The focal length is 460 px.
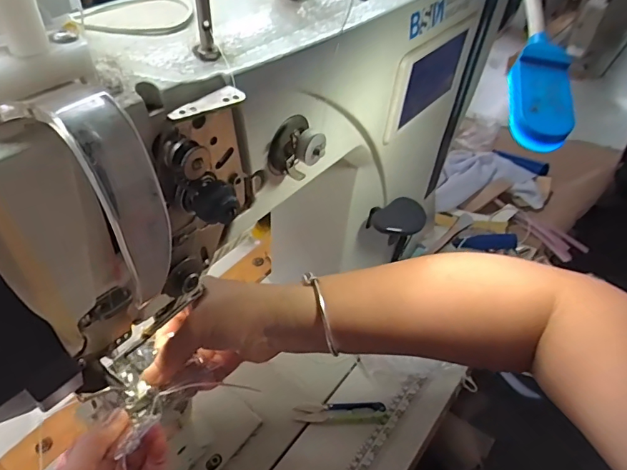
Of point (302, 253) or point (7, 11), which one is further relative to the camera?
point (302, 253)

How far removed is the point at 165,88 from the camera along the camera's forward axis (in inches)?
8.19

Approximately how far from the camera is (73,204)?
0.19m

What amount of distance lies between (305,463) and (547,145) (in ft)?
1.32

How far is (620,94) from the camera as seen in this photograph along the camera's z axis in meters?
1.36

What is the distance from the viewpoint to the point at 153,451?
1.036ft

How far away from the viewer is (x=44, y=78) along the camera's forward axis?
0.17 meters

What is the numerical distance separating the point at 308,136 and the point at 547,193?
2.236 feet

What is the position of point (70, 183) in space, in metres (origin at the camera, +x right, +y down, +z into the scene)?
(-0.100, -0.021, 0.188)

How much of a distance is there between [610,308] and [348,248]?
0.877 feet

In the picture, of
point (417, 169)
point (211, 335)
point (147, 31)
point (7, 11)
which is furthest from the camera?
point (417, 169)

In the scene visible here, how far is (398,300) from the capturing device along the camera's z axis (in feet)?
1.04

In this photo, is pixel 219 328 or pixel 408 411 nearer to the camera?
pixel 219 328

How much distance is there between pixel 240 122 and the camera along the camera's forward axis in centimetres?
24.5

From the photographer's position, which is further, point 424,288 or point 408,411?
point 408,411

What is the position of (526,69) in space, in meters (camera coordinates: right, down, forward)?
(0.111, -0.087, 0.240)

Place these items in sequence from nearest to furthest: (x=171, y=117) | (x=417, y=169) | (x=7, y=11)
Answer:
1. (x=7, y=11)
2. (x=171, y=117)
3. (x=417, y=169)

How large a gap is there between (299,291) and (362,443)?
0.26 metres

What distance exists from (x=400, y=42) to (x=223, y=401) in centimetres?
40.0

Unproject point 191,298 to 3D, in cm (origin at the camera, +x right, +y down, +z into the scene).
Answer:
(-9.0, 4.7, 33.8)

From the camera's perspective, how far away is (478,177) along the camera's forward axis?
811mm

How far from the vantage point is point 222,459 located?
477 mm

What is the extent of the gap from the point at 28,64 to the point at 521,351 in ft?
1.03
